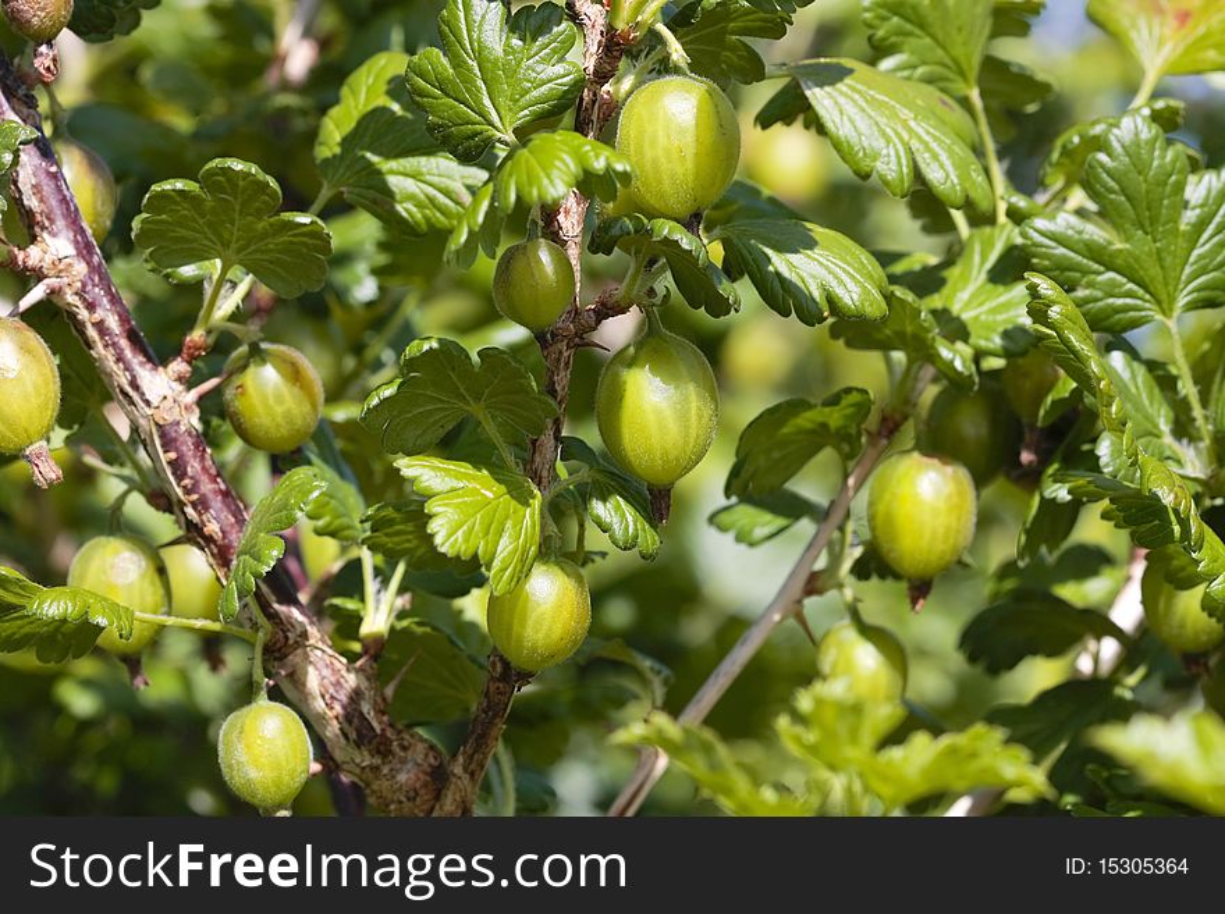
### How long would the ripe gooseberry at pixel x=657, y=405 be if I held it up to a ruler?
(a) 0.032 metres
(b) 0.022 metres
b

### Where along the depth axis is the gooseberry berry stem at pixel x=784, y=593, counting from the camera?
(a) 0.210 metres
(b) 0.337 metres
b

### How wide do my fingers need to spread to hold the ripe gooseberry at pixel x=657, y=405?
0.015 metres.

### Tell me how long the gooseberry berry stem at pixel x=784, y=593 is, end to end.
(a) 0.053 metres
(b) 0.080 metres
b

